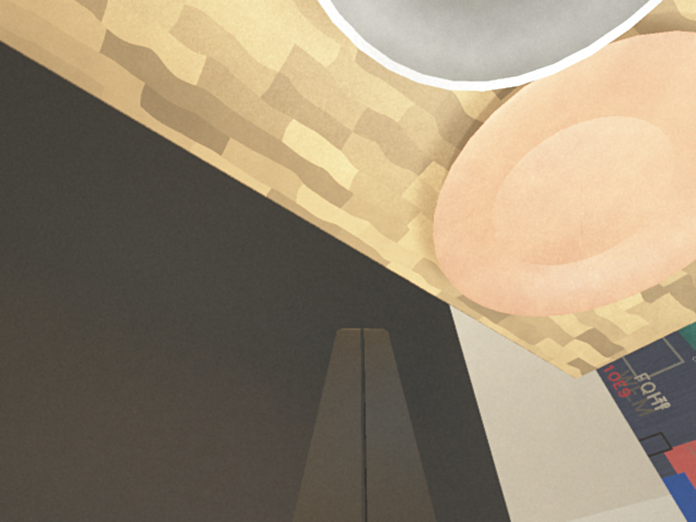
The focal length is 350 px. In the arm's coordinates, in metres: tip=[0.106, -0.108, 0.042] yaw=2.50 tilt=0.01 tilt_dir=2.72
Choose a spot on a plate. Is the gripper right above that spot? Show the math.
Plate: at (578, 184)
Spot straight below the gripper: (357, 141)
Gap right in the picture: about 0.134 m
Gap up in the picture: about -0.027 m
Picture right, in the arm's axes = (cos(yaw), sin(yaw)) = (cos(2.50), sin(2.50)) = (-0.801, 0.598)
Picture up, in the arm's axes = (-sin(yaw), cos(yaw)) = (-0.598, -0.801)
Move = gap right * picture right + gap up * picture up = 0.134 * (-0.801, 0.598) + (-0.027) * (-0.598, -0.801) = (-0.091, 0.102) m
New position = tip + move = (0.106, -0.108) + (-0.091, 0.102) = (0.015, -0.006) m
Distance to move = sqrt((-0.091)^2 + 0.102^2) = 0.137 m
Lined up (within 0.02 m)? 0.137 >= 0.02, so no
